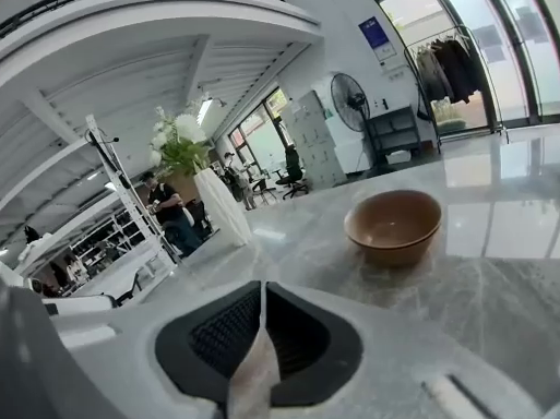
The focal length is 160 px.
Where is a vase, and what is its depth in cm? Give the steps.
Pixel: (225, 207)
Edge pixels: (208, 214), (233, 195)
Size in pixels = sqrt((233 - 208)**2 + (214 - 195)**2) = 31 px
Physical size ~ 7.8 cm
Distance = focal length * physical size / size in pixels = 160 * 7.8 / 31 = 40.3 cm
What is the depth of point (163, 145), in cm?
33.6
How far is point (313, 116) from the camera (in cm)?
269.4
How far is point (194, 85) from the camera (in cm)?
218.5
